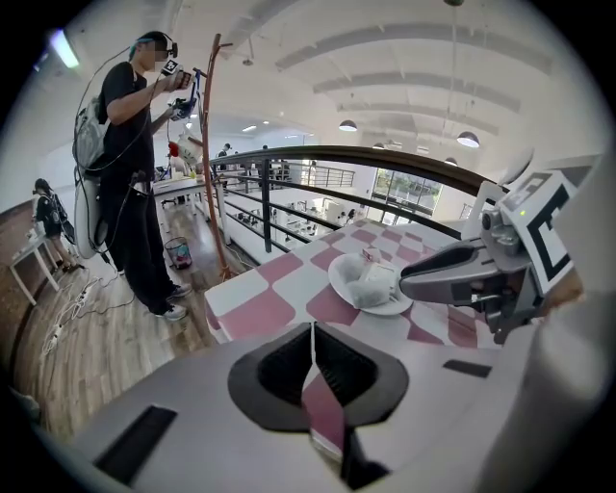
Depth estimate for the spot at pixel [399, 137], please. That's 179.1 inches.
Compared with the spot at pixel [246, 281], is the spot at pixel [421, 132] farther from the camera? Yes
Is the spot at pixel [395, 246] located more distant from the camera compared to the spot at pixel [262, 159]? No
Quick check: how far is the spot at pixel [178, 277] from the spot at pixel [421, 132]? I get 307.9 inches.
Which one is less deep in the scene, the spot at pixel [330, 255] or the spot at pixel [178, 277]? That's the spot at pixel [330, 255].
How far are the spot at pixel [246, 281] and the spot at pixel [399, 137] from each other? Approximately 290.8 inches.
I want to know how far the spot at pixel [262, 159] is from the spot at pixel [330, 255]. Around 41.7 inches, point to point.
